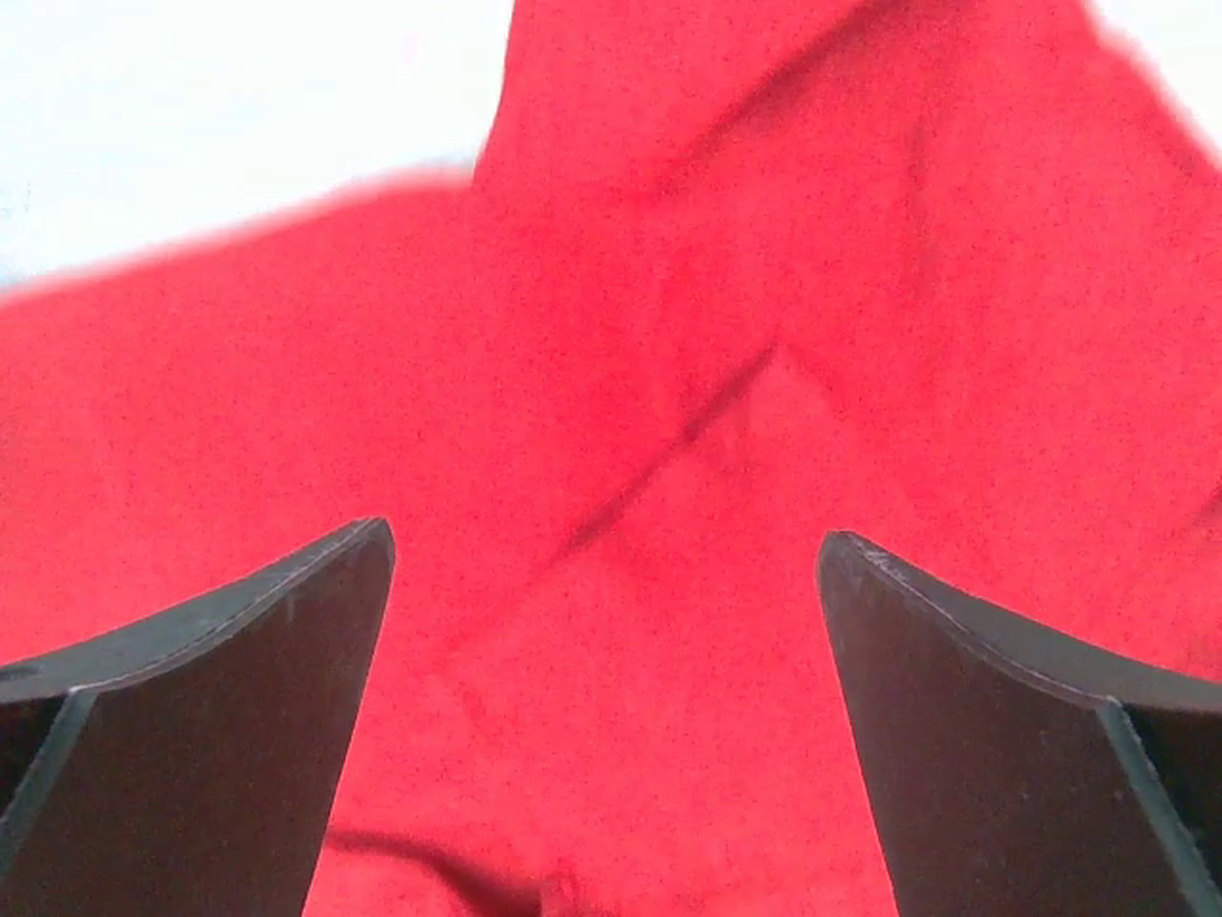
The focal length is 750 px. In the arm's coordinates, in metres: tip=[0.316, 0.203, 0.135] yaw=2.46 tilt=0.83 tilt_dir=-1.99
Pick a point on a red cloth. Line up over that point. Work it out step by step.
Red cloth: pixel (787, 272)
Spot straight below the gripper: (696, 484)
Error right in the image ~ 0.029 m
Error up in the image ~ 0.072 m
Image right, in the arm's axes = (cos(yaw), sin(yaw)) = (cos(2.46), sin(2.46)) = (-0.777, 0.630)
Image up, in the arm's axes = (-sin(yaw), cos(yaw)) = (-0.630, -0.777)
Move = error right * image right + error up * image up = 0.029 * (-0.777, 0.630) + 0.072 * (-0.630, -0.777) = (-0.068, -0.038) m
New position = tip + move = (0.316, 0.203) + (-0.068, -0.038) = (0.248, 0.165) m
Distance to move = sqrt((-0.068)**2 + (-0.038)**2) = 0.078 m
Lined up before the move (within 0.02 m)? 0.078 >= 0.02, so no
